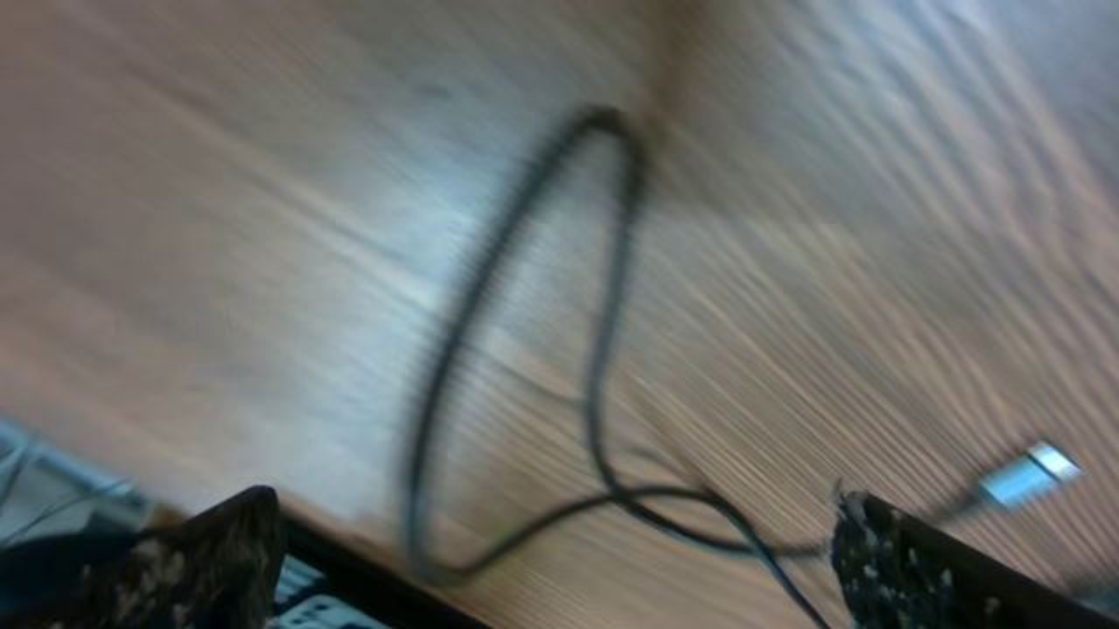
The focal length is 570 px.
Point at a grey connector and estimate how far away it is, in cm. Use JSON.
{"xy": [1042, 469], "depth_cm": 20.3}
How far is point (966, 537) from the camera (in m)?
0.233
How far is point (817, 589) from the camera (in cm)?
27.5
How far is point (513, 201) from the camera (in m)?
0.177
